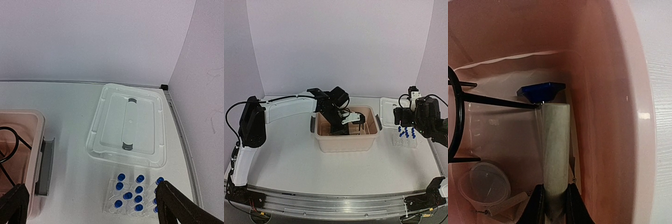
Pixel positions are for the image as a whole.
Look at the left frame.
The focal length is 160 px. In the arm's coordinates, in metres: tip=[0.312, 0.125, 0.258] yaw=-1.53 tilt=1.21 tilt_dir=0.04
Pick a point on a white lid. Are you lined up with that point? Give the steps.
White lid: at (130, 123)
Where the gripper would land if it went straight down: (89, 221)
Error right in the picture ≈ 0.123 m
Error up in the picture ≈ 0.268 m
Picture right, in the arm's axes = (cos(yaw), sin(yaw)) = (cos(-1.53), sin(-1.53)) = (0.041, -0.999)
Picture up, in the arm's axes = (-sin(yaw), cos(yaw)) = (0.999, 0.041)
Move = error right * picture right + error up * picture up = 0.123 * (0.041, -0.999) + 0.268 * (0.999, 0.041) = (0.273, -0.112) m
New position = tip + move = (0.312, 0.125) + (0.273, -0.112) = (0.585, 0.013) m
Length of the move = sqrt(0.273^2 + (-0.112)^2) = 0.295 m
Lined up (within 0.02 m)? 0.295 >= 0.02, so no
